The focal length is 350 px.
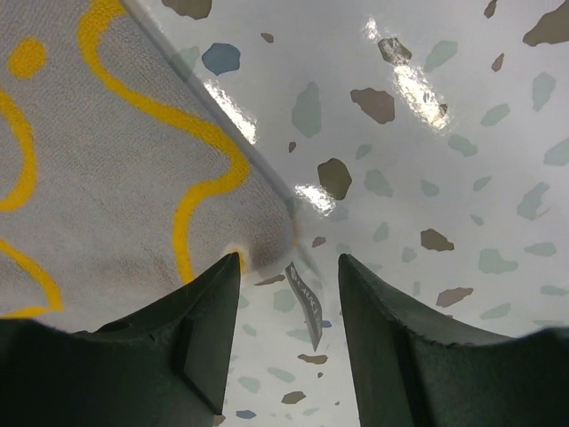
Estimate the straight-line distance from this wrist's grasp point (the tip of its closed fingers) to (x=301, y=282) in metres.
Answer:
0.05

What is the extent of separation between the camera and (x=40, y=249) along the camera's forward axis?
0.19 meters

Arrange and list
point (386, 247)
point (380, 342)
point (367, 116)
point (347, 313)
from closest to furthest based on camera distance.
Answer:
point (380, 342), point (347, 313), point (367, 116), point (386, 247)

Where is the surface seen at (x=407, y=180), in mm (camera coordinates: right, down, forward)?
(54, -18, 161)

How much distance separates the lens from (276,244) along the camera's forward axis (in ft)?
0.61

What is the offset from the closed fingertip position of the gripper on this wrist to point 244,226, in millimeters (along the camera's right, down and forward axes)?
(-23, -14, 31)

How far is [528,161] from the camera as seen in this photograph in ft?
0.50

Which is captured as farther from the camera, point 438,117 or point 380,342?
point 438,117

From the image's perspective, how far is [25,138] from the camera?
160 mm

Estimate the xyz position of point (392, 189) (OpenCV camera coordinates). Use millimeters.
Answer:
(47, -14, 164)

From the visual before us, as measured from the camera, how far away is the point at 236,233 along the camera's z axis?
0.18 m

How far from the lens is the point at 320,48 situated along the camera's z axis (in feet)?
0.45

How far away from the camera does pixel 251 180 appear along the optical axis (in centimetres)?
16.7

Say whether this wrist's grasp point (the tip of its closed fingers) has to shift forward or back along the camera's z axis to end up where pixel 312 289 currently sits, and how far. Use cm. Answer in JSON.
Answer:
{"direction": "forward", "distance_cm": 5.0}

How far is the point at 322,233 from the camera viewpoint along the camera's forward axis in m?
0.18

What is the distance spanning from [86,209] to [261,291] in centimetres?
10.4

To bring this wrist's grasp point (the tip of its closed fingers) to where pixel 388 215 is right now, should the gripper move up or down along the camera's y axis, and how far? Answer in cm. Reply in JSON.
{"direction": "up", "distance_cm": 1.9}

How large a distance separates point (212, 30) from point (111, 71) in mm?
47

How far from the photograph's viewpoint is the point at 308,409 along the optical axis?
0.26 metres

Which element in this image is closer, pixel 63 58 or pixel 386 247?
pixel 63 58

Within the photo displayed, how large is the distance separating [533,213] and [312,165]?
108 millimetres

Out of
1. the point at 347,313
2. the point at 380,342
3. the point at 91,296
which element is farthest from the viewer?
the point at 91,296

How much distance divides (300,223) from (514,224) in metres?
0.10

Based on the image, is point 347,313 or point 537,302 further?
point 537,302

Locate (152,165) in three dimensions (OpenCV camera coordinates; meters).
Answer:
(-0.066, -0.026, 0.166)

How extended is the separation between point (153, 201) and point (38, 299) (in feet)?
0.34

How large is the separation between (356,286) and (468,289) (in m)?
0.12
